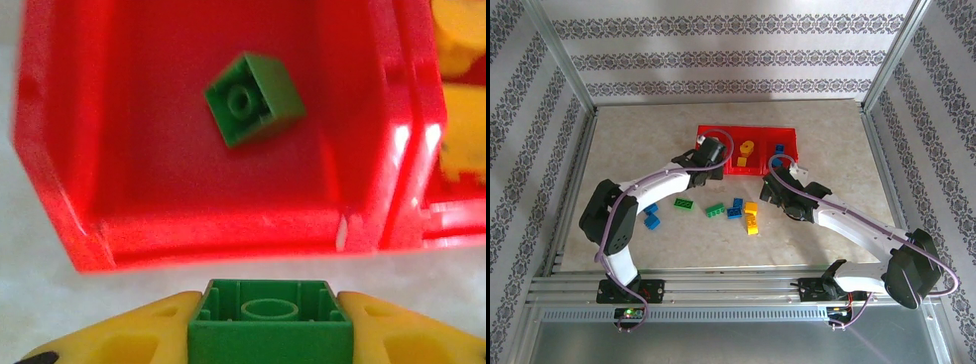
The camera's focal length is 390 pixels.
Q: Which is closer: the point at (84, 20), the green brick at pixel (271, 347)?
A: The green brick at pixel (271, 347).
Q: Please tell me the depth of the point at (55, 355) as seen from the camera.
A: Around 6.6 centimetres.
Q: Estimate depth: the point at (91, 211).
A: Around 14.7 centimetres.
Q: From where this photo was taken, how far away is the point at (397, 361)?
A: Around 7.0 centimetres.
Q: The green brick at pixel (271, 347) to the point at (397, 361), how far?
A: Around 2.3 centimetres.
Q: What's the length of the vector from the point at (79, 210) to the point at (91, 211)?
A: Around 0.8 centimetres.
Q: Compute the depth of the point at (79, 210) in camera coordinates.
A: Around 13.9 centimetres.
